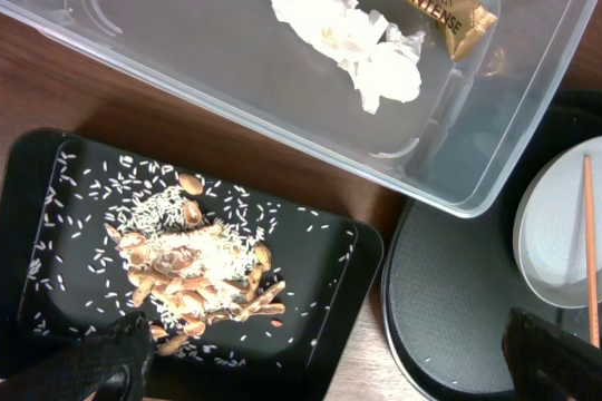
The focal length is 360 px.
Depth of the brown-and-gold wrapper @ (465,18) from the viewer?
A. 28.0 cm B. 45.1 cm
-> A.
quick check: the brown-and-gold wrapper @ (465,18) left or right of the tool tip
A. left B. right
-> B.
